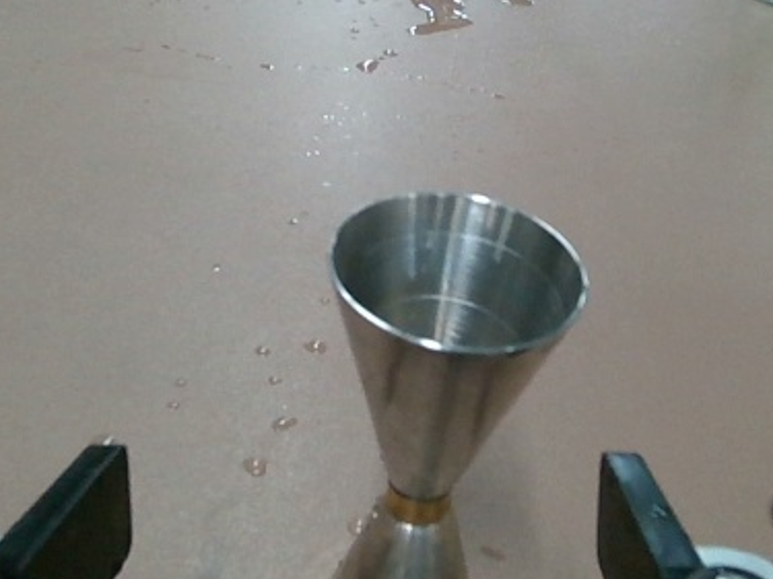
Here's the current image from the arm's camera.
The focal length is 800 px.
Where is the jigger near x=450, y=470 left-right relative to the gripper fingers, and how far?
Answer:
right 17 millimetres
